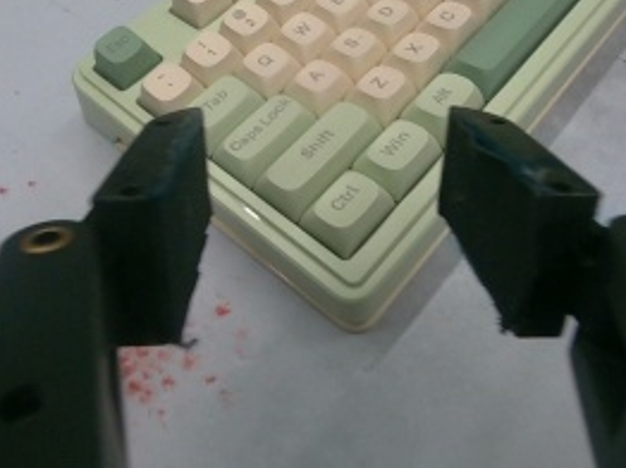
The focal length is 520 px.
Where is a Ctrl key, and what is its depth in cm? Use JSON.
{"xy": [352, 206], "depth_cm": 14.3}
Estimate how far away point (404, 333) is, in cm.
15.0
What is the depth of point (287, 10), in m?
0.190
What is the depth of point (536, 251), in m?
0.079
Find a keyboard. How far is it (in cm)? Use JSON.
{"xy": [393, 8], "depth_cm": 18.3}
